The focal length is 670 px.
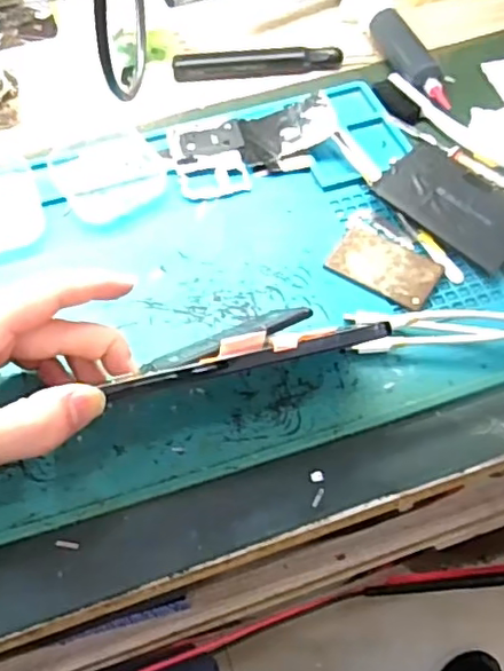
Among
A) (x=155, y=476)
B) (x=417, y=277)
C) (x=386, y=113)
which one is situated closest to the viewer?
(x=155, y=476)

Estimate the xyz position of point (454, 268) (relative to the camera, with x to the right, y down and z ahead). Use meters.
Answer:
(0.117, -0.039, 0.398)

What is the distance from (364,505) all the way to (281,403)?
6.5 centimetres

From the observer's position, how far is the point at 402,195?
0.411 metres

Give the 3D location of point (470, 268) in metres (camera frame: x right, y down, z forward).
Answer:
(0.126, -0.039, 0.399)

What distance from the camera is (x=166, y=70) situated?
1.650 feet

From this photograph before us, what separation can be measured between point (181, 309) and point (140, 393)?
0.190ft

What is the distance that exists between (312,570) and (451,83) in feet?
1.181

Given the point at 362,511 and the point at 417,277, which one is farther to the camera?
the point at 417,277

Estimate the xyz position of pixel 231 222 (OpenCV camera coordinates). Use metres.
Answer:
(-0.013, -0.070, 0.415)

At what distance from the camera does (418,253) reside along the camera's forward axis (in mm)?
404

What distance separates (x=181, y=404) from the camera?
346mm

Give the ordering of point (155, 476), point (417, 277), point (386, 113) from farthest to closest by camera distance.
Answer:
1. point (386, 113)
2. point (417, 277)
3. point (155, 476)

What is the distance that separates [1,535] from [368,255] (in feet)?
0.824

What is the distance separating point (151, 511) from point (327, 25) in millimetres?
405

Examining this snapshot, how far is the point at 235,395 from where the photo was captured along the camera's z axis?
34.9 centimetres

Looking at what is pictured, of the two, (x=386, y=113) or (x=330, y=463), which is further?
(x=386, y=113)

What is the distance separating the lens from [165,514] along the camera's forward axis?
314 millimetres

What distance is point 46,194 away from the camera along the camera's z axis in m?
0.412

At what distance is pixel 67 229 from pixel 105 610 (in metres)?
0.225

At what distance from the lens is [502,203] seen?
42.0 cm

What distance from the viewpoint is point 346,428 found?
1.116 feet

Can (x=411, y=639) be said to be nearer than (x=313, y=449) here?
No
